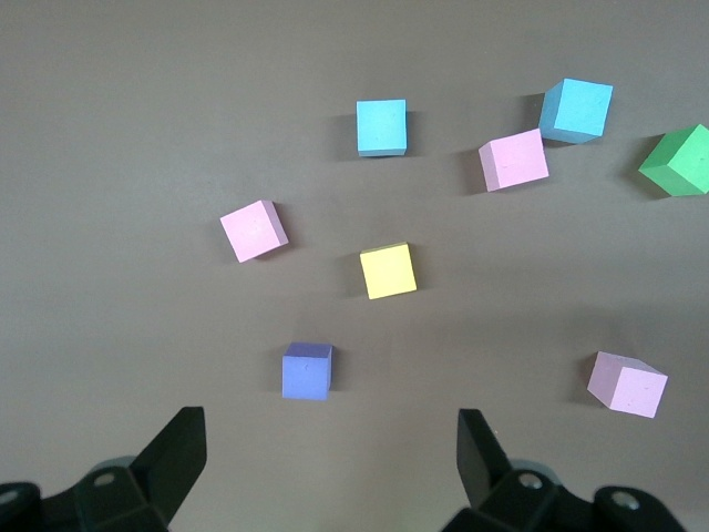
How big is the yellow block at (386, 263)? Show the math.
True size ≈ 6.1 cm
Edges: (383, 247), (393, 294)
Size in pixels = sqrt((393 - 383)^2 + (294 - 247)^2) = 48 px
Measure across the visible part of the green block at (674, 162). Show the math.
True size ≈ 8.1 cm
Edges: (674, 132), (674, 195)
Size in pixels = 195 - 132 = 63 px
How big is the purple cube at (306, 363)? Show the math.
True size ≈ 7.6 cm
Edges: (305, 399), (308, 344)
Size in pixels = sqrt((308 - 305)^2 + (399 - 344)^2) = 55 px
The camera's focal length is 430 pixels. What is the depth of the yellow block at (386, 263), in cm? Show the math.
Depth = focal length * true size / size in pixels = 430 * 6.1 / 48 = 54.6 cm
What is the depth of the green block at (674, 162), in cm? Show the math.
Depth = focal length * true size / size in pixels = 430 * 8.1 / 63 = 55.3 cm
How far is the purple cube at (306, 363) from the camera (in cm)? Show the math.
Depth = focal length * true size / size in pixels = 430 * 7.6 / 55 = 59.4 cm
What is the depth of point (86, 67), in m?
0.592
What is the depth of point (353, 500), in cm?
66.0
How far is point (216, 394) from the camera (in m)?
0.645
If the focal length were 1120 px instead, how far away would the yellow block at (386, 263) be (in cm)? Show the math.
Depth = focal length * true size / size in pixels = 1120 * 6.1 / 48 = 142.3 cm
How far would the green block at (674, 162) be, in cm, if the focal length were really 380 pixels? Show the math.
Depth = focal length * true size / size in pixels = 380 * 8.1 / 63 = 48.9 cm
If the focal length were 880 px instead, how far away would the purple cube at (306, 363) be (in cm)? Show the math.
Depth = focal length * true size / size in pixels = 880 * 7.6 / 55 = 121.6 cm
